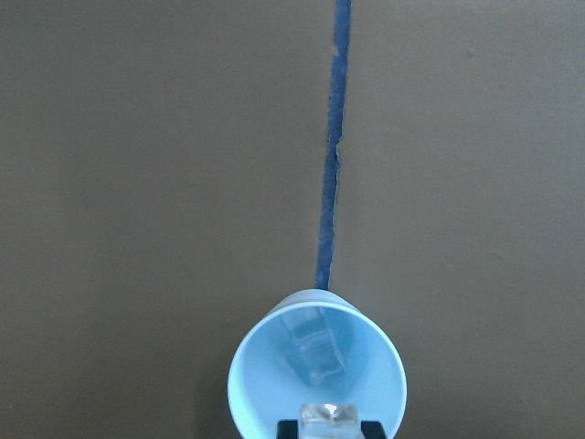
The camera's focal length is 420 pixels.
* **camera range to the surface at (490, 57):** 26 centimetres
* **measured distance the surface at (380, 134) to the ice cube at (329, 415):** 17 centimetres
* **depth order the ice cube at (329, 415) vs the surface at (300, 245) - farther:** the surface at (300, 245)
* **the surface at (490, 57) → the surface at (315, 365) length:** 22 centimetres
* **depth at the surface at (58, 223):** 27 centimetres
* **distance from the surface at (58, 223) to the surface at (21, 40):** 12 centimetres
